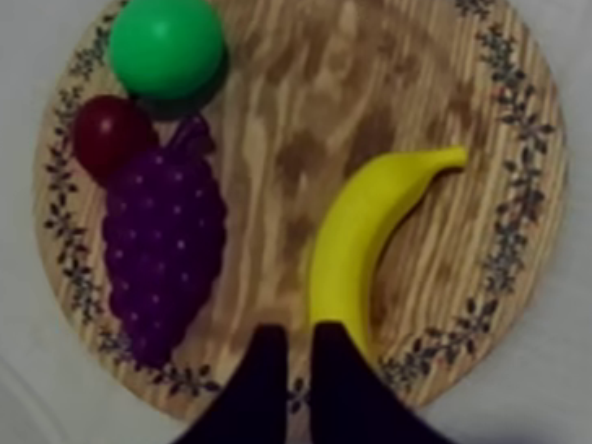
Input: Which way should the wrist shift in the image, left or right, to go from hovering above the pear to hovering above the banana?
Output: Right
Input: To push the pear toward the banana, which side of the pear does my hand go on, left or right, from the camera's view?
Output: Left
Input: If this photo were flipped top-to-bottom, on which side would the board at column 509, row 130 appear, left or right?
Output: Right
Input: If this picture were projected onto a screen, which side would the board at column 509, row 130 be on for the audience in front: left or right?
Output: Right
